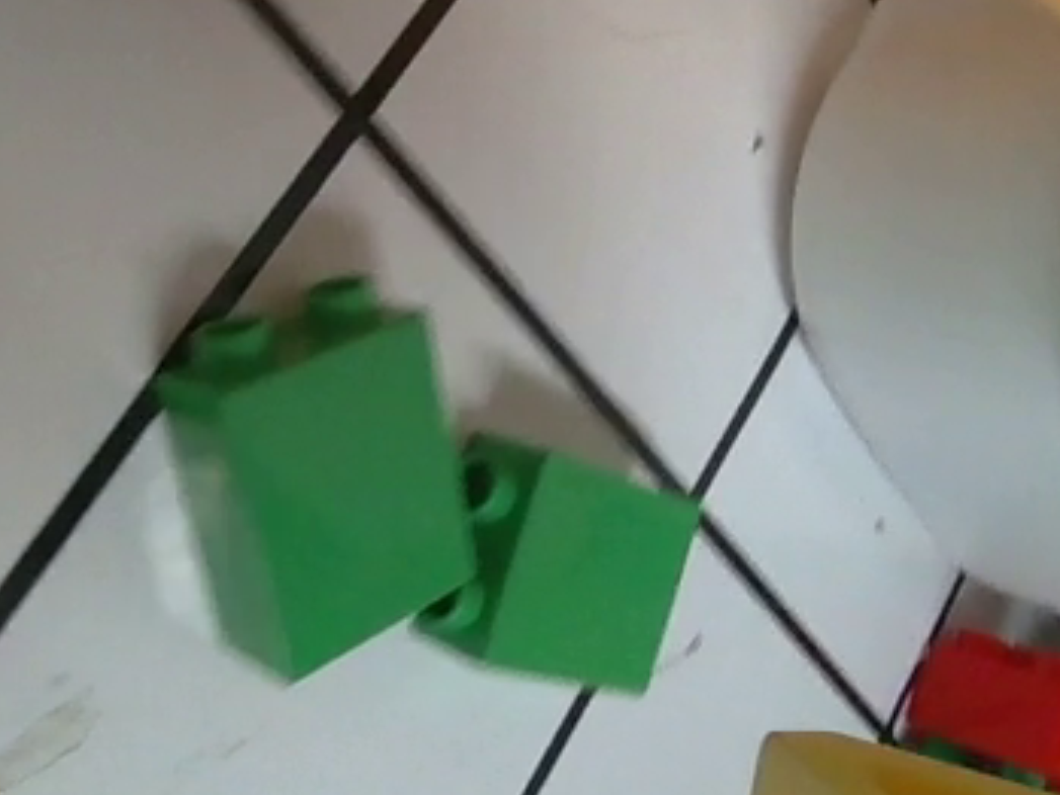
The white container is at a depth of 17.6 cm.
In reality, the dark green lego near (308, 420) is 3.4 cm wide.
